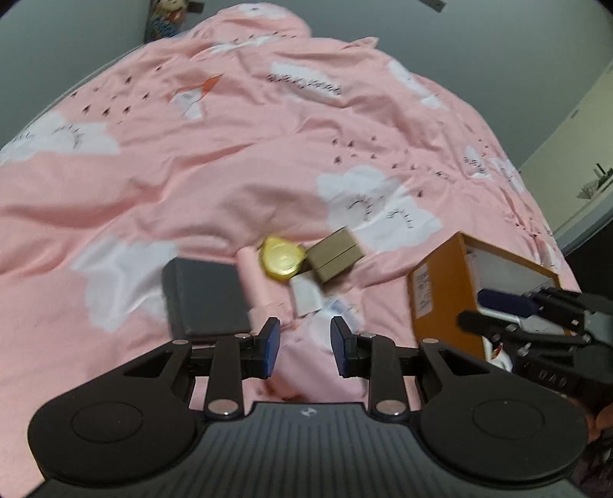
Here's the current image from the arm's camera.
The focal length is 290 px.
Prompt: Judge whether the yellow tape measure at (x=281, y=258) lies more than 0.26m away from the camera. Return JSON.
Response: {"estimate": true}

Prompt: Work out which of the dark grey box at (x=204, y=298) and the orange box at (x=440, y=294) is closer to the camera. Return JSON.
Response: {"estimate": "dark grey box"}

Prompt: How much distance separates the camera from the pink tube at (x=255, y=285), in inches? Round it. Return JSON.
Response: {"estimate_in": 13}

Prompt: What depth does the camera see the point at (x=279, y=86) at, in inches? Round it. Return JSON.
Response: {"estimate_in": 21}

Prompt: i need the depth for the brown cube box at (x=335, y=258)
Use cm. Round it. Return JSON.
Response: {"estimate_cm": 34}

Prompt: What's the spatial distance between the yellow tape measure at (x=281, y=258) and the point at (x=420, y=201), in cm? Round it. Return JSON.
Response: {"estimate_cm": 32}

